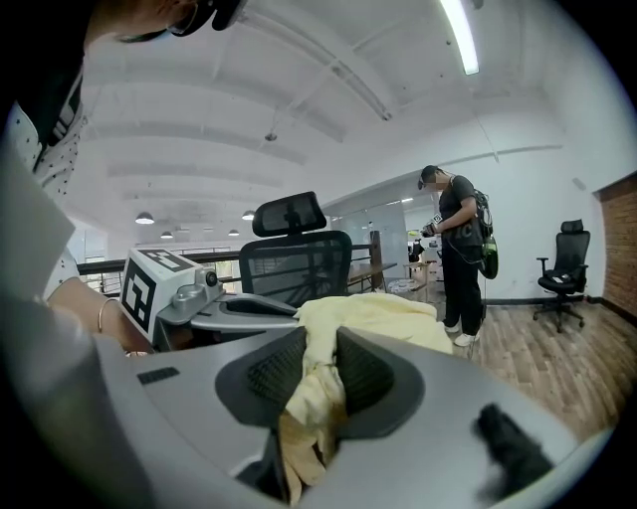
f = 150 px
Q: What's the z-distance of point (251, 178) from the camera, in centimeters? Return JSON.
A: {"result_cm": 447.7}
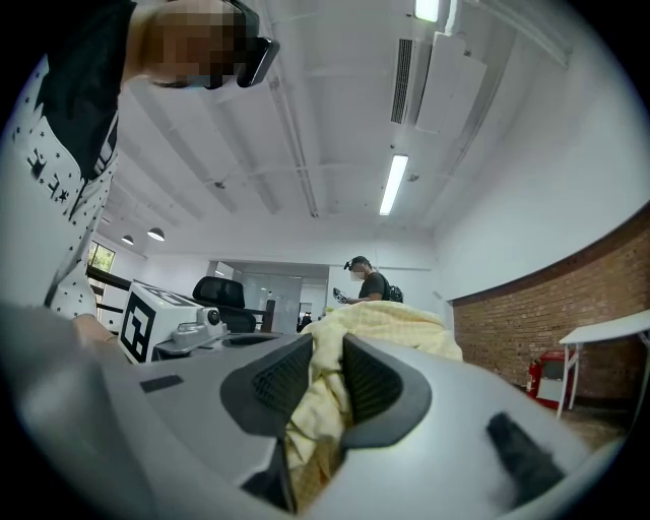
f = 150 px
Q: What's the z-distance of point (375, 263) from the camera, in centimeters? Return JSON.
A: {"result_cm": 331.1}
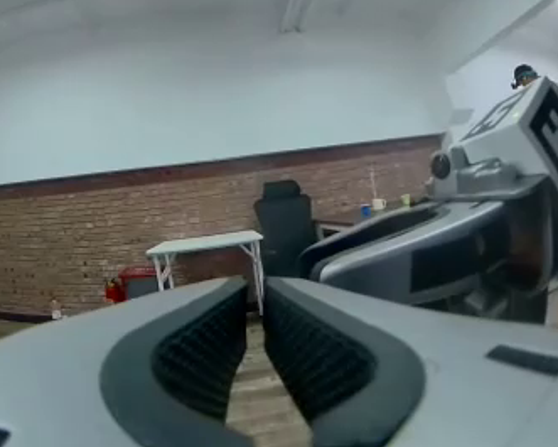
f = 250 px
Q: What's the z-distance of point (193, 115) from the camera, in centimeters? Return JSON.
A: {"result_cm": 216.5}
